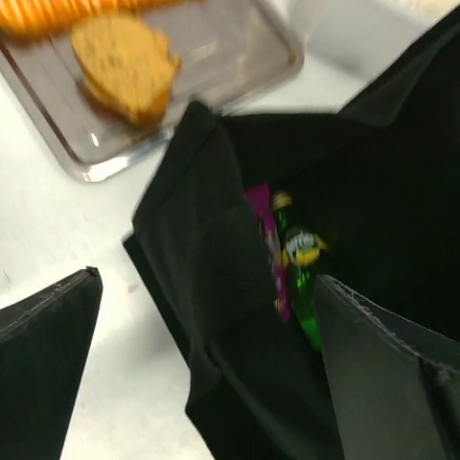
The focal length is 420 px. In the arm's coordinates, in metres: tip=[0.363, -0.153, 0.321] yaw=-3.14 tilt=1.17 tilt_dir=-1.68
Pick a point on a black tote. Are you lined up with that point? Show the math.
Black tote: at (428, 176)
Where the gripper would land if lowered straight down: (142, 325)
Error right in the image ~ 0.190 m
Error up in the image ~ 0.102 m
Image right, in the arm's axes = (cos(yaw), sin(yaw)) = (cos(-3.14), sin(-3.14)) = (-1.000, -0.002)
Image up, in the arm's axes = (-sin(yaw), cos(yaw)) = (0.002, -1.000)
Move = error right * image right + error up * image up = 0.190 * (-1.000, -0.002) + 0.102 * (0.002, -1.000) = (-0.190, -0.102) m
Goal = tip + move = (0.363, -0.153) + (-0.190, -0.102) = (0.173, -0.255) m
Distance to move = sqrt((-0.190)**2 + (-0.102)**2) = 0.216 m
Lined up (within 0.02 m)? 0.216 >= 0.02, so no
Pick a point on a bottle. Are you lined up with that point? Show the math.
Bottle: at (301, 243)
Where the gripper would land if lowered straight down: (142, 325)
Error right in the image ~ 0.163 m
Error up in the image ~ 0.088 m
Image right, in the arm's axes = (cos(yaw), sin(yaw)) = (cos(-3.14), sin(-3.14)) = (-1.000, -0.002)
Image up, in the arm's axes = (-sin(yaw), cos(yaw)) = (0.002, -1.000)
Move = error right * image right + error up * image up = 0.163 * (-1.000, -0.002) + 0.088 * (0.002, -1.000) = (-0.163, -0.088) m
Goal = tip + move = (0.363, -0.153) + (-0.163, -0.088) = (0.200, -0.241) m
Distance to move = sqrt((-0.163)**2 + (-0.088)**2) = 0.185 m
Lined up (within 0.02 m)? 0.185 >= 0.02, so no
